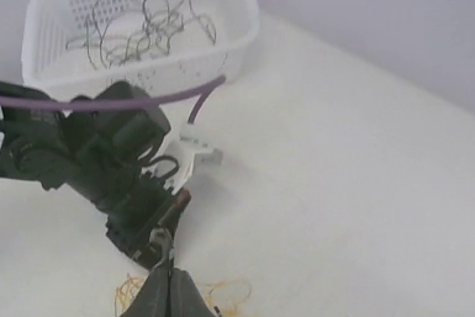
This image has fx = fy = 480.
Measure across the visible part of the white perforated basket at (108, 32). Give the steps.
True size: about 35.4 cm
Endpoints: (23, 50), (255, 3)
Size in the image = sqrt((255 - 23)^2 + (50 - 3)^2) = 237 px
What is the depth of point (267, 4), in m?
0.825
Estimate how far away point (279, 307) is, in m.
0.576
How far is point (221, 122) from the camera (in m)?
0.734
